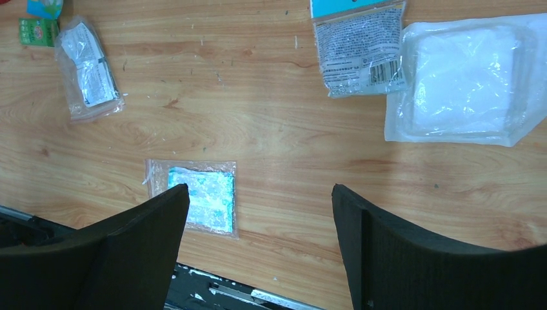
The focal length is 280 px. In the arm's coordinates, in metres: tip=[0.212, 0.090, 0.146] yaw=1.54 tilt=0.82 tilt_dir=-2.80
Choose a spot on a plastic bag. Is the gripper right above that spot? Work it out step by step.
Plastic bag: at (473, 100)
Where the gripper would land: (314, 158)
Gap right in the picture ~ 0.122 m
Gap up in the picture ~ 0.052 m
Picture right, in the arm's axes = (cos(yaw), sin(yaw)) = (cos(1.54), sin(1.54)) = (0.031, 1.000)
Picture up, in the arm's axes = (-sin(yaw), cos(yaw)) = (-1.000, 0.031)
Move = gap right * picture right + gap up * picture up = 0.122 * (0.031, 1.000) + 0.052 * (-1.000, 0.031) = (-0.048, 0.124) m
Goal = tip + move = (0.212, 0.090) + (-0.048, 0.124) = (0.164, 0.214) m
Length of the move = sqrt((-0.048)**2 + 0.124**2) = 0.133 m
Lined up (within 0.02 m)? 0.133 >= 0.02, so no
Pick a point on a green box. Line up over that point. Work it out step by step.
Green box: at (39, 29)
Where the gripper would land: (314, 158)
Gap right in the picture ~ -0.359 m
Gap up in the picture ~ 0.154 m
Picture right, in the arm's axes = (cos(yaw), sin(yaw)) = (cos(1.54), sin(1.54)) = (0.031, 1.000)
Picture up, in the arm's axes = (-sin(yaw), cos(yaw)) = (-1.000, 0.031)
Move = gap right * picture right + gap up * picture up = -0.359 * (0.031, 1.000) + 0.154 * (-1.000, 0.031) = (-0.165, -0.354) m
Goal = tip + move = (0.212, 0.090) + (-0.165, -0.354) = (0.047, -0.264) m
Length of the move = sqrt((-0.165)**2 + (-0.354)**2) = 0.391 m
Lined up to begin with (within 0.02 m)? 0.391 >= 0.02, so no
